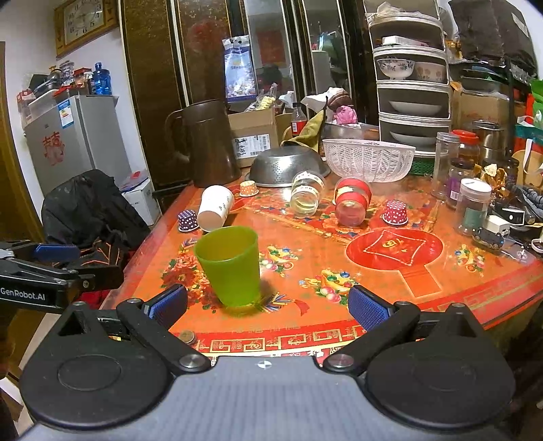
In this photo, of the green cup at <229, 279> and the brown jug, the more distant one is the brown jug.
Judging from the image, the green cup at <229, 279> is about four inches long.
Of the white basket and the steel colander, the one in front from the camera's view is the white basket.
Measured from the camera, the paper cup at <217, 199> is nineteen inches away.
